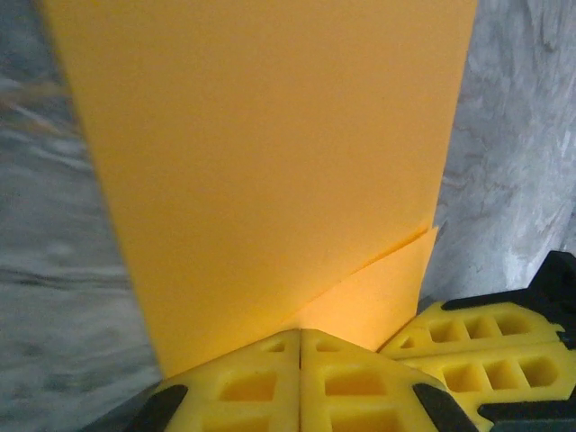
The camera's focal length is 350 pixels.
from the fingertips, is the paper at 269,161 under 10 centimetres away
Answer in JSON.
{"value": true}

